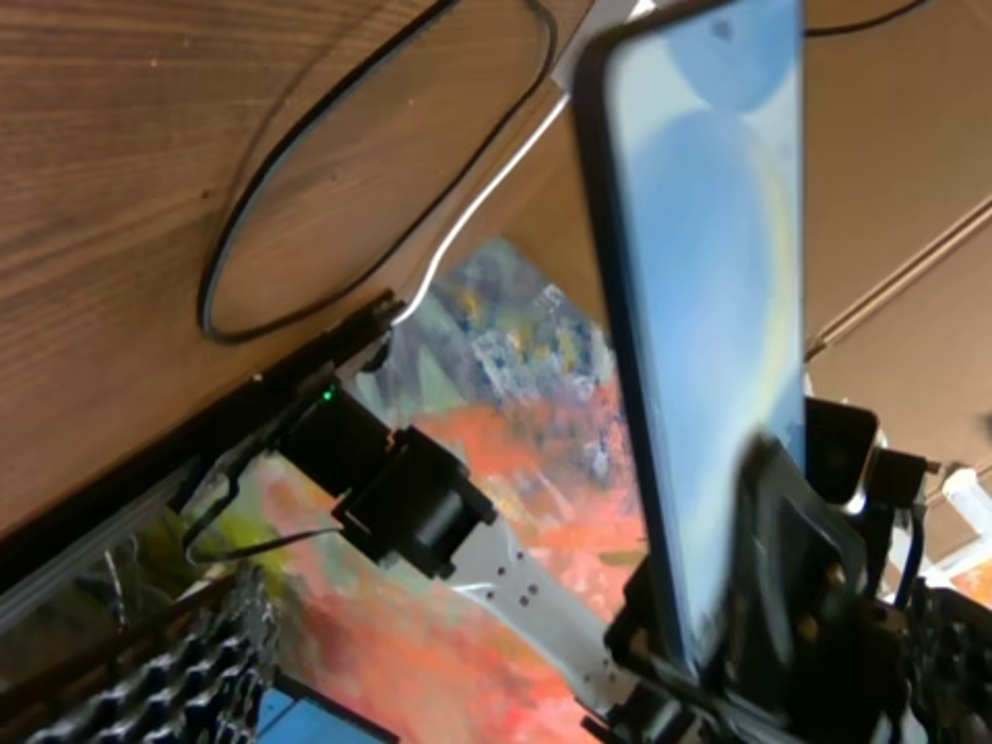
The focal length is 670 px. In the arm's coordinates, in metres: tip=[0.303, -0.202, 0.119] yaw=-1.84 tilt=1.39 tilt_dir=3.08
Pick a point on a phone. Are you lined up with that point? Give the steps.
Phone: pixel (689, 75)
Spot straight below the gripper: left of the picture
Offset right in the picture ≈ 0.070 m
Offset up in the picture ≈ -0.035 m
Picture right, in the arm's axes = (cos(yaw), sin(yaw)) = (cos(-1.84), sin(-1.84)) = (-0.266, -0.964)
Picture up, in the arm's axes = (-sin(yaw), cos(yaw)) = (0.964, -0.266)
Move = offset right · picture right + offset up · picture up = 0.070 · (-0.266, -0.964) + (-0.035) · (0.964, -0.266) = (-0.052, -0.058) m
Goal = tip + move = (0.303, -0.202) + (-0.052, -0.058) = (0.251, -0.260) m
Length of the move = √((-0.052)² + (-0.058)²) = 0.078 m
Lined up (within 0.02 m)? 0.078 ≥ 0.02, so no
